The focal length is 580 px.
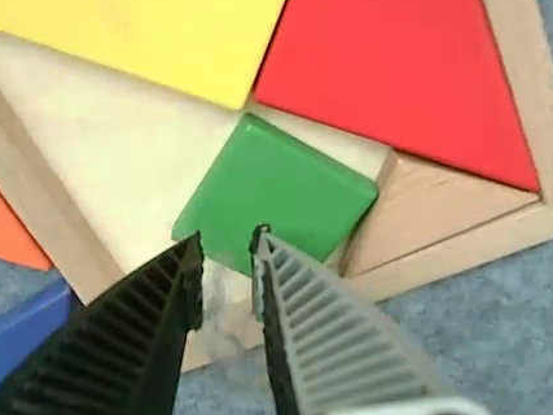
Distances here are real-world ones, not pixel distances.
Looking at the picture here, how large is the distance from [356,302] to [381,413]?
0.087 ft

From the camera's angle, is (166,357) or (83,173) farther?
(83,173)

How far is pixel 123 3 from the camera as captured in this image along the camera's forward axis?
114 millimetres

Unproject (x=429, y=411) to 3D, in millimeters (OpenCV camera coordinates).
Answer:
(20, 26, 80)

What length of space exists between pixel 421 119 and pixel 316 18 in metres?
0.032

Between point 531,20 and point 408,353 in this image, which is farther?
point 531,20

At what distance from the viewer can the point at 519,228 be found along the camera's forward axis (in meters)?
0.142

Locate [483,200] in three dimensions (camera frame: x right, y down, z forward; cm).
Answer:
(4.8, -0.2, 14.0)

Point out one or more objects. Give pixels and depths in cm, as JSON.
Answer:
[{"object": "green square", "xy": [276, 196], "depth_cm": 13.5}, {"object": "pale wooden triangle", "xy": [442, 213], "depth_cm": 14.2}, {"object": "big red triangle", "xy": [390, 26], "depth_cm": 11.8}]

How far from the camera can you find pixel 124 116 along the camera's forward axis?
13.2cm

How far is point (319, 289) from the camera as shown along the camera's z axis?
0.358 ft

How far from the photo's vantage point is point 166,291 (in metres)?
0.113

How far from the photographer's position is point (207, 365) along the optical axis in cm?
16.9

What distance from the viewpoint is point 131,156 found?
0.137m

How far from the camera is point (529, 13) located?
4.65 inches

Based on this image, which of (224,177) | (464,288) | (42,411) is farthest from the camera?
(464,288)

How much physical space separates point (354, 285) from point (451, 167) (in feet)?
0.123

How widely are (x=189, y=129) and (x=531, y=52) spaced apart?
0.244ft
